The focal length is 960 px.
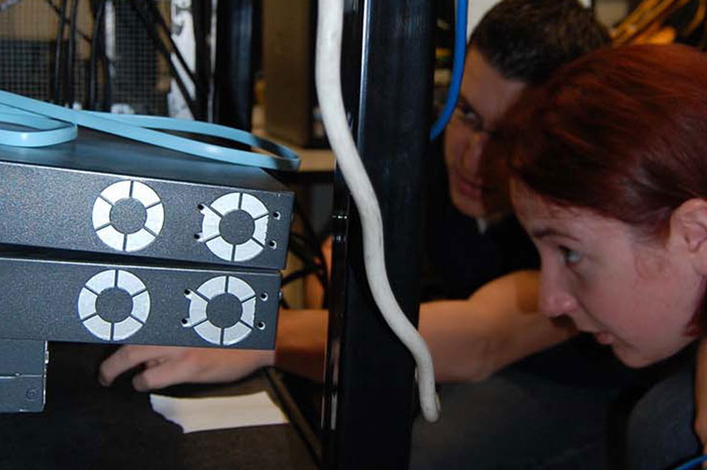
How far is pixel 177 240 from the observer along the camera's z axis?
456mm

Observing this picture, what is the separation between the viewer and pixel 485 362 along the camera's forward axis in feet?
4.17

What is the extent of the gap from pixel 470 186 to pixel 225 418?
0.83m

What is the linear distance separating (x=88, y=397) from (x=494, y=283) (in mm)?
726

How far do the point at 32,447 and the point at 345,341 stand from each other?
11.6 inches

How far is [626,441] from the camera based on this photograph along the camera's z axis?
1.24 metres

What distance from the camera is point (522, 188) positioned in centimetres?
94

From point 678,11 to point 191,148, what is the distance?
2.27 metres

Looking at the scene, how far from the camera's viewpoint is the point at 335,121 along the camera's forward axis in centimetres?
38

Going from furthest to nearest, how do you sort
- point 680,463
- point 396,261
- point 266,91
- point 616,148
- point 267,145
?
point 266,91 → point 680,463 → point 616,148 → point 267,145 → point 396,261

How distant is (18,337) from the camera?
0.47 m

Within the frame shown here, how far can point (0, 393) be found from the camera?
1.60 ft

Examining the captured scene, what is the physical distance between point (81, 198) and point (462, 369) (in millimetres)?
857

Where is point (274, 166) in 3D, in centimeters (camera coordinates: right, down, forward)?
(-4, -4, 53)

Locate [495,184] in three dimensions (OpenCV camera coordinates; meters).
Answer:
(0.21, -0.08, 1.43)

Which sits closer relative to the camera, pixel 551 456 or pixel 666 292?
pixel 666 292

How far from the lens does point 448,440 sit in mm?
1418

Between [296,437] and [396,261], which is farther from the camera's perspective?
[296,437]

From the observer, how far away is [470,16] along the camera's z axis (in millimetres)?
2230

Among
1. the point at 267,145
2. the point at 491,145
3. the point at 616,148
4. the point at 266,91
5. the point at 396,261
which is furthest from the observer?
the point at 266,91

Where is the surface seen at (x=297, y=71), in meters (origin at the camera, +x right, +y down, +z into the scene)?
(-0.12, -0.35, 2.07)

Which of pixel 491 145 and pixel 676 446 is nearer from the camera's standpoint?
pixel 676 446

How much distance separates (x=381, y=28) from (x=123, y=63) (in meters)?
0.66
